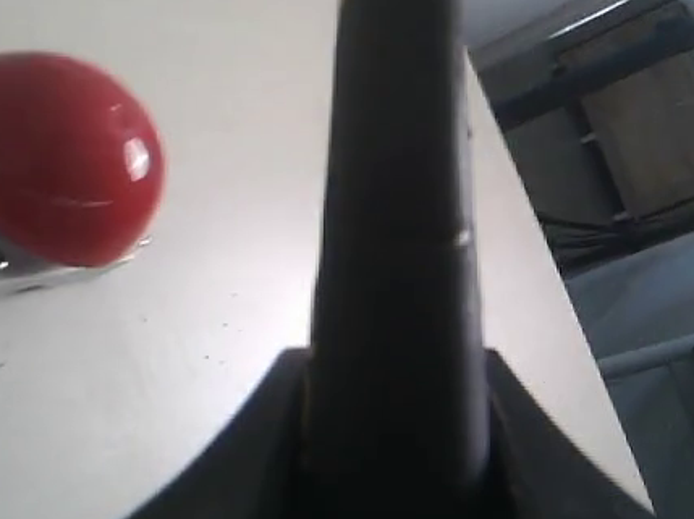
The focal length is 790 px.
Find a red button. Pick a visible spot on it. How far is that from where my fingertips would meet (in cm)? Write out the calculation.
Where the fingertips would meet: pixel (398, 402), depth ≈ 12.0 cm
Red button: pixel (50, 146), depth ≈ 28.1 cm
Ahead = object depth - fingertip depth = 28.1 - 12.0 = 16.1 cm
Right of the fingertips ≈ -12.0 cm
Down from the fingertips ≈ -4.7 cm
Straight-line distance = √(ahead² + right² + down²) = √(16.1² + (-12.0)² + (-4.7)²) = 20.6 cm
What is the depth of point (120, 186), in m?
0.297
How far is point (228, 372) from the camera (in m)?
0.402
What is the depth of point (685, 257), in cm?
211.5
